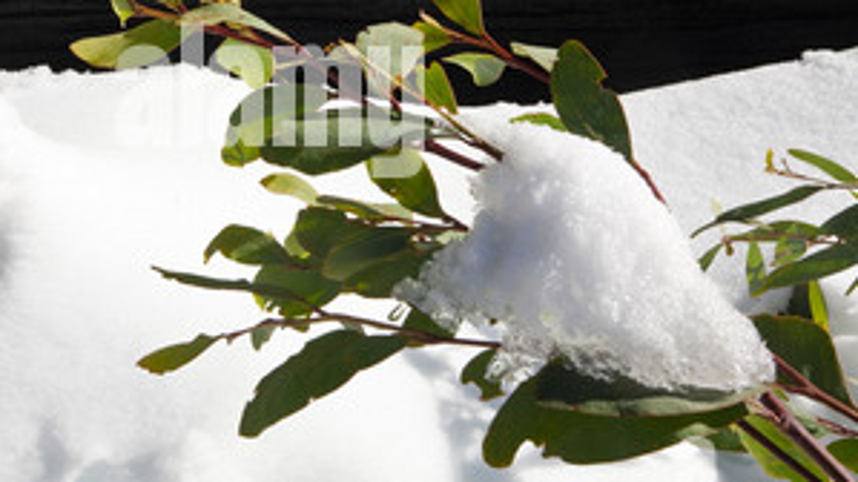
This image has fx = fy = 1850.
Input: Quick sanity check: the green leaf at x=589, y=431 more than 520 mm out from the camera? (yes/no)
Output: Yes.
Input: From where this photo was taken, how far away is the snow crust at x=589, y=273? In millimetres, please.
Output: Roughly 712 mm.
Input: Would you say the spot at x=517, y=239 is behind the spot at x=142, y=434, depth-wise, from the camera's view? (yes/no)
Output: No.
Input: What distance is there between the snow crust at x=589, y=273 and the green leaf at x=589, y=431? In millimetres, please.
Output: They're about 72 mm apart.
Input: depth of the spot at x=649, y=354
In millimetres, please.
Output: I'd say 709 mm.
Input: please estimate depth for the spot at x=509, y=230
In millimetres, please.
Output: That's 735 mm.
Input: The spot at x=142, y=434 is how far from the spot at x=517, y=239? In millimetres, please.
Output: It's about 334 mm.
